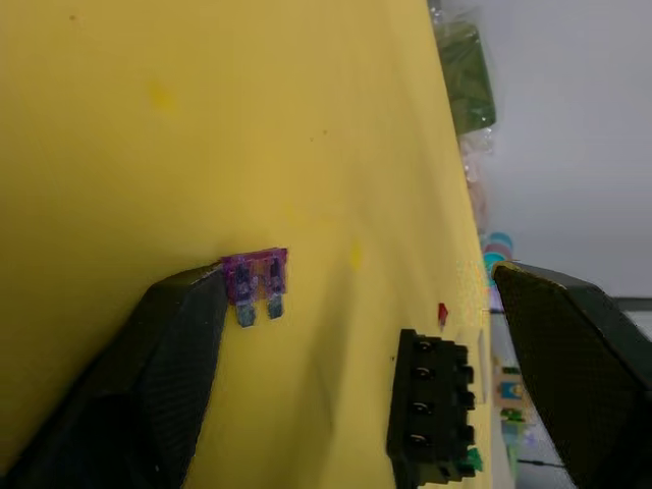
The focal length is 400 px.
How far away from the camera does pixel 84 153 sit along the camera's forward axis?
69 mm

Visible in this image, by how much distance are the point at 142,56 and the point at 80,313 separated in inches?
2.10

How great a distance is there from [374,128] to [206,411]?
0.567 feet

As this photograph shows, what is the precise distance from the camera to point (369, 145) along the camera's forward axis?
0.206 m

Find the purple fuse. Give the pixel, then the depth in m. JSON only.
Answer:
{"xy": [256, 278], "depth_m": 0.099}

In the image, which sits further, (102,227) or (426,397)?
(426,397)

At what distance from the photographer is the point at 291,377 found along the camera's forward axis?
0.391 feet

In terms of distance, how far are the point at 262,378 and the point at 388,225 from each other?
13.3cm

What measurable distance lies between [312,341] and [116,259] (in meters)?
0.075

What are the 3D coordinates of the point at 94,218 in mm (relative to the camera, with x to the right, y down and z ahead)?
(-41, -4, 69)

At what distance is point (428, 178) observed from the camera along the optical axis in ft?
1.091

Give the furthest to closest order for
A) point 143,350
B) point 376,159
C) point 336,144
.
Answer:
point 376,159 → point 336,144 → point 143,350

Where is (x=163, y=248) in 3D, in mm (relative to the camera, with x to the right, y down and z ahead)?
(-33, 1, 81)

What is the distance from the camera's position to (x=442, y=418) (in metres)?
0.182

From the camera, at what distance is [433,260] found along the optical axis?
317 mm

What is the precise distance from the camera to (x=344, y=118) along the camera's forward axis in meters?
0.179

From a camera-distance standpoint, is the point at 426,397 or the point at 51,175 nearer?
the point at 51,175

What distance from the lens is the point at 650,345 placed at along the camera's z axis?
0.061 metres
